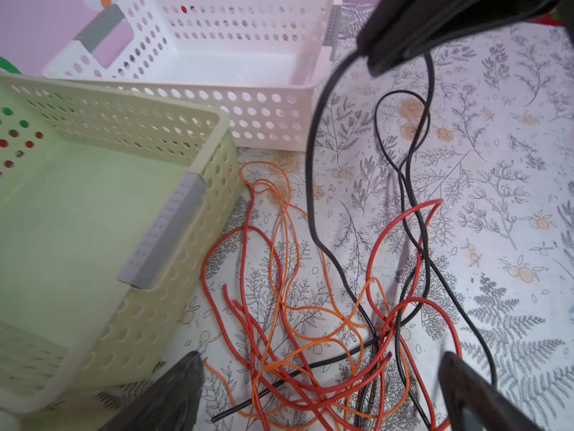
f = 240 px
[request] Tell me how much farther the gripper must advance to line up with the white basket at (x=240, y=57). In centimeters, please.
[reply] 39.5 cm
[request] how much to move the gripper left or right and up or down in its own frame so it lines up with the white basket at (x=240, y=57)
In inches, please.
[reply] 4.9 in left, 5.5 in up
